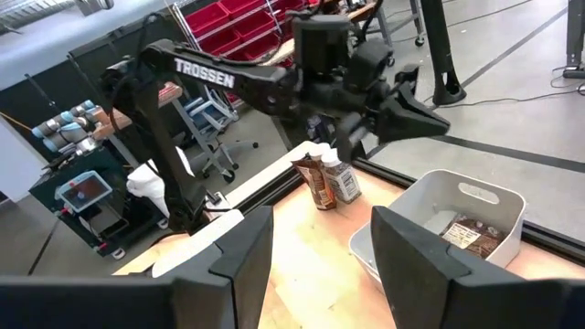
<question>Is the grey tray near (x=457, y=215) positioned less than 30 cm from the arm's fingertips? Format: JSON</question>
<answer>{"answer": false}</answer>
